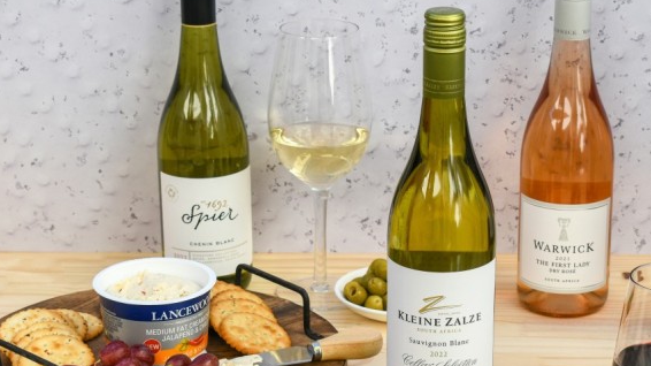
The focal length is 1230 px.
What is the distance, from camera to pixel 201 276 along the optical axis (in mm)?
1187

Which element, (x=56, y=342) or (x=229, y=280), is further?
(x=229, y=280)

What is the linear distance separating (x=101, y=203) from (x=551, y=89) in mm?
554

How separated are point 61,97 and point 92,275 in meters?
0.21

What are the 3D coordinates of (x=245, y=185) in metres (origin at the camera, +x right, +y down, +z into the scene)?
(-0.09, 0.00, 1.36)

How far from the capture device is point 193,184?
1.33 metres

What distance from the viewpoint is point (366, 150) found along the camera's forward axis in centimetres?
142

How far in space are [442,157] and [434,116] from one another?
1.6 inches

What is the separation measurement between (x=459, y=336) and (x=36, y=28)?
668mm

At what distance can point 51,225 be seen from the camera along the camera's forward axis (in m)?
1.51

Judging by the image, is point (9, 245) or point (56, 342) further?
point (9, 245)

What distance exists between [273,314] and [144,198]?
293 millimetres

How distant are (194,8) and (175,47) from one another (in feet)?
0.37

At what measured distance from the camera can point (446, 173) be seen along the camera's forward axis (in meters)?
1.08

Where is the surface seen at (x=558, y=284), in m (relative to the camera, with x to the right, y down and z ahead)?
(0.25, 0.11, 1.30)

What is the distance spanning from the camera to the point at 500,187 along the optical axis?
4.79ft

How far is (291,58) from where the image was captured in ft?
4.14

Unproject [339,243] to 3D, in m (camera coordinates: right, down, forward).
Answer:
(0.02, 0.07, 1.50)

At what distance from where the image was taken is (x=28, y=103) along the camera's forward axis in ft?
4.77

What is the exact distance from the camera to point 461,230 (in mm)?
1086
